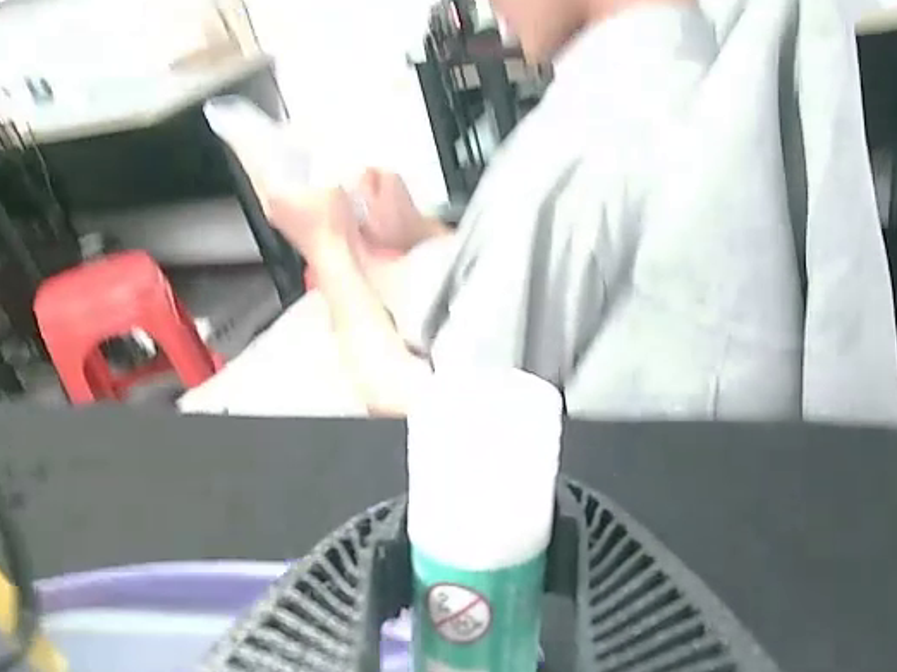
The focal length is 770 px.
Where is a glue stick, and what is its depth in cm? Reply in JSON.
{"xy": [483, 427], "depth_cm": 10.4}
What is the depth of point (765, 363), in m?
0.566
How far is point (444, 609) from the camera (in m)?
0.118
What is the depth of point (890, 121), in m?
1.680
